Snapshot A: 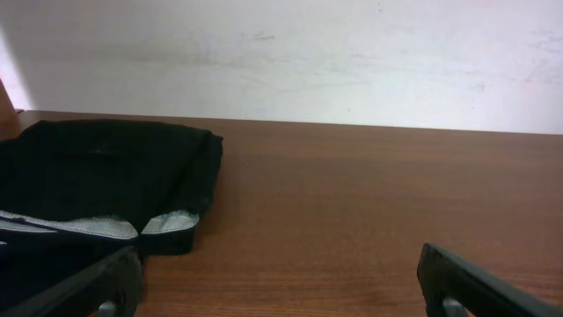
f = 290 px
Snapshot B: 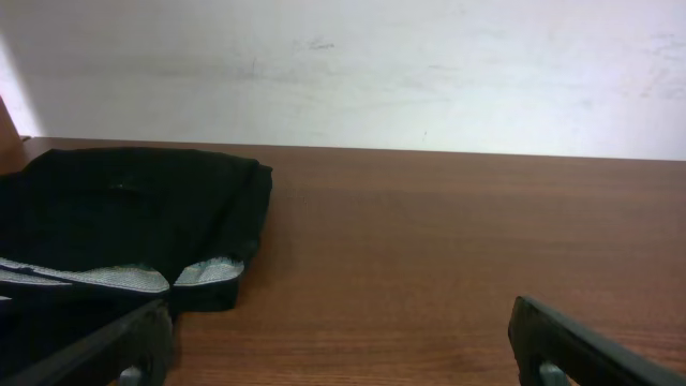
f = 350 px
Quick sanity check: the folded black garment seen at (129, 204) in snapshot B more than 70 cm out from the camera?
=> nope
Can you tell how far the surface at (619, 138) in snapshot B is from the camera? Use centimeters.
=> about 61.9 cm
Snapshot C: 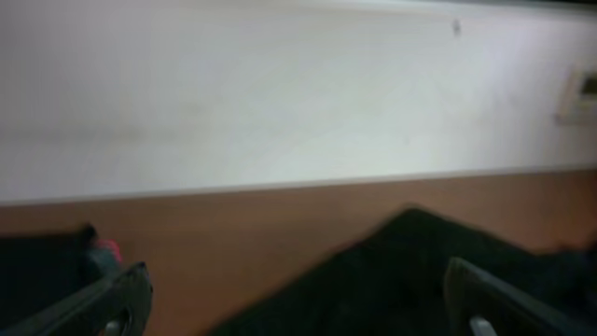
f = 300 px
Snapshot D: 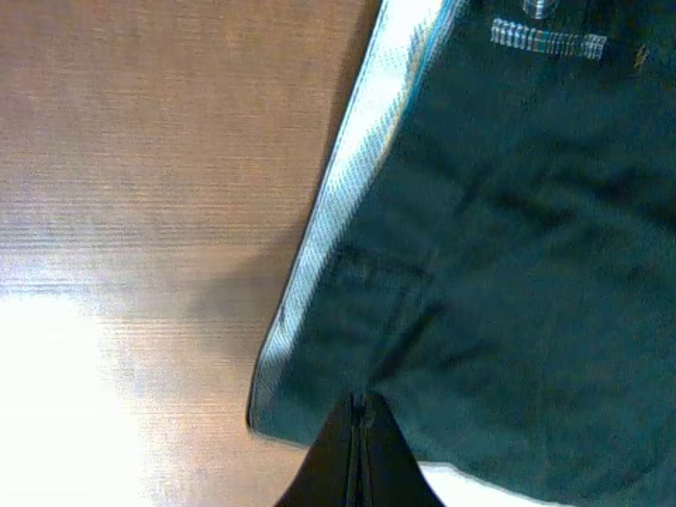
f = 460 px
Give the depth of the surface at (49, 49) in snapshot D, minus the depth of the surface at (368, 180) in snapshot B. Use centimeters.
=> -36.6 cm
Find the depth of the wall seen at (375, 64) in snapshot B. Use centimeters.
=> about 56.2 cm
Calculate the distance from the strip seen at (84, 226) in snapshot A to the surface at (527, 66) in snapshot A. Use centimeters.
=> about 78.2 cm
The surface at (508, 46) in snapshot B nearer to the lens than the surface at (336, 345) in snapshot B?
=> nope
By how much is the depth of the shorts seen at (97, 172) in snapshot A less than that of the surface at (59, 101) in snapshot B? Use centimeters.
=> 28.8 cm
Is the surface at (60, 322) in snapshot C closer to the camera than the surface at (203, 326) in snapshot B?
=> yep
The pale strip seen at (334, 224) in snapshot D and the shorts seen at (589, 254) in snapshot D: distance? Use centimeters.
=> about 12.0 cm
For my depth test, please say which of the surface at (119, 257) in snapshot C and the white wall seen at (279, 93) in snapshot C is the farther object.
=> the white wall seen at (279, 93) in snapshot C
